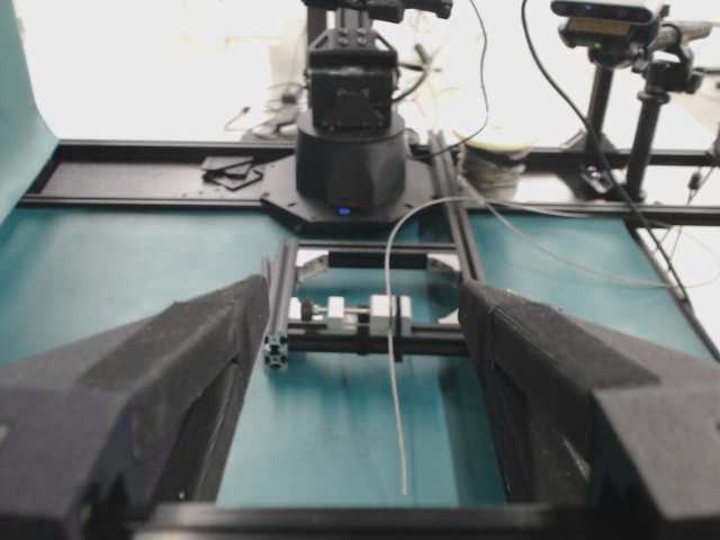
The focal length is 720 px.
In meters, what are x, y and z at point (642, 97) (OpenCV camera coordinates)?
(0.325, -0.186, 0.786)

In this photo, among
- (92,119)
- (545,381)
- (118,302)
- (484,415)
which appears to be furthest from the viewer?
(92,119)

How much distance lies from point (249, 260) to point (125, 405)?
63.8 cm

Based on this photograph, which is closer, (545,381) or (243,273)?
(545,381)

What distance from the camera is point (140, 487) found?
0.090m

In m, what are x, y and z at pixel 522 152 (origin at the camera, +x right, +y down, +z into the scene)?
(0.203, -0.131, 0.830)

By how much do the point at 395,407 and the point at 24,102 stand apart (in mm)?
599

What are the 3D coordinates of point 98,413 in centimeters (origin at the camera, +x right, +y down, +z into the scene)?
(-3.1, 1.9, 8.9)

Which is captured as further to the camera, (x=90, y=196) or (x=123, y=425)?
(x=90, y=196)

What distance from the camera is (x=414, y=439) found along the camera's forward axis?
51.5cm

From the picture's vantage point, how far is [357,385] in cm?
56.4

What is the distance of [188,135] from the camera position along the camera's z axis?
3.334 feet

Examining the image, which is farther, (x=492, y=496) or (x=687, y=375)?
(x=492, y=496)

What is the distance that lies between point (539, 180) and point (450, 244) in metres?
0.255

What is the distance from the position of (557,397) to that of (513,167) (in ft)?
2.481

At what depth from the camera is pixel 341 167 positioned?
0.768 metres

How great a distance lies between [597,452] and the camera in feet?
0.316

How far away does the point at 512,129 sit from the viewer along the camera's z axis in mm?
854

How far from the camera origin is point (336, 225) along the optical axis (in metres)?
0.767

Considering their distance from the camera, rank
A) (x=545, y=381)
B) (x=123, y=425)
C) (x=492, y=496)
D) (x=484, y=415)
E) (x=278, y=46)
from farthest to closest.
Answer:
(x=278, y=46) > (x=484, y=415) > (x=492, y=496) > (x=545, y=381) > (x=123, y=425)

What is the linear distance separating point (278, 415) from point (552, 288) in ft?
1.007

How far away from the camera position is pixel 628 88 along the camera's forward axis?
3.188ft

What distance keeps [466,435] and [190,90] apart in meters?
0.862
